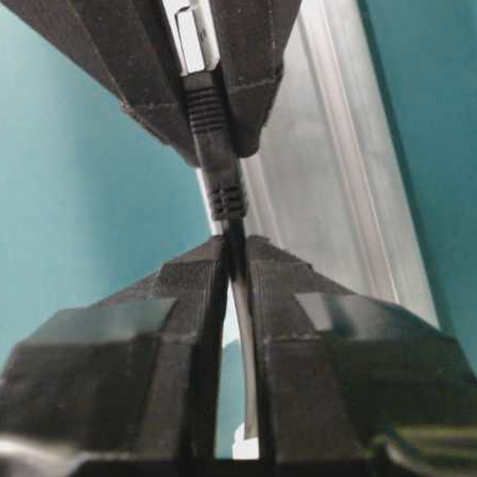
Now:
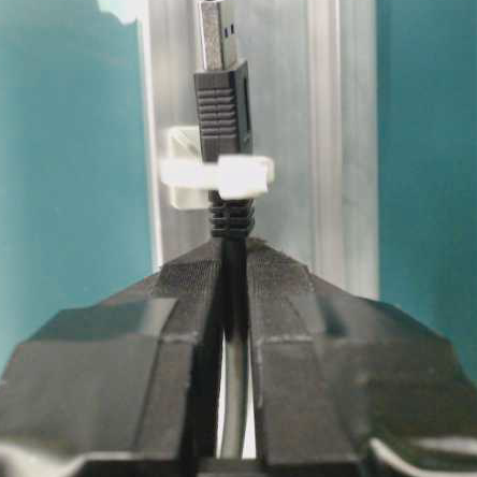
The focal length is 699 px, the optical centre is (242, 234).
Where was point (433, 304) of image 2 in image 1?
[416, 3]
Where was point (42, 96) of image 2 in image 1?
out of view
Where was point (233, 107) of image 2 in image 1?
moved
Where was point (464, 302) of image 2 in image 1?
out of view
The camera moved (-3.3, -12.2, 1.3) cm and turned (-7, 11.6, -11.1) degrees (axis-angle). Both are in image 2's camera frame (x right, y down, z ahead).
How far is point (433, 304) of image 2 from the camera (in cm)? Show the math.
Match in image 1: (416, 3)
Lens distortion: small
Corrected for the turn = (416, 3) rotated by (7, -11.6, 11.1) degrees = (326, -60)
Parallax in y = -60 − 304 = -364 px
Pixels from centre = -60 − 234 = -294 px
Depth = (focal length × move down − pixels from centre × move ahead) ÷ parallax = (699 × (-12.2) − (-294) × 1.3) ÷ (-364) = (-8527.8 − (-382.2)) ÷ (-364) = -8145.6 ÷ (-364) = 22.4 cm
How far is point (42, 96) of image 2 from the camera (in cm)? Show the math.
Match in image 1: out of view, so can't triangulate
Depth ≈ 19.4 cm
